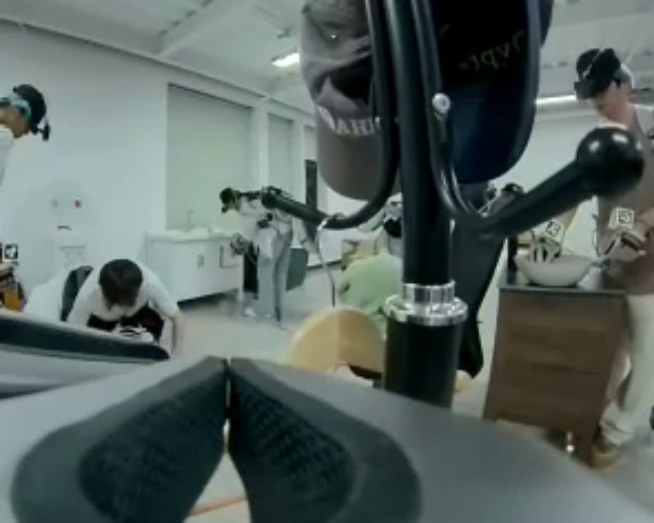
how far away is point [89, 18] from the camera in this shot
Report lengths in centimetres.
205.2
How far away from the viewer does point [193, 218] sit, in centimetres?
361.7
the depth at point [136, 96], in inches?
109.3
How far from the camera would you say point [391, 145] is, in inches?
9.0
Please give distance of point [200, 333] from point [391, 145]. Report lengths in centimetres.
293.4
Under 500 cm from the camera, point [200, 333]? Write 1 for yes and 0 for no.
1
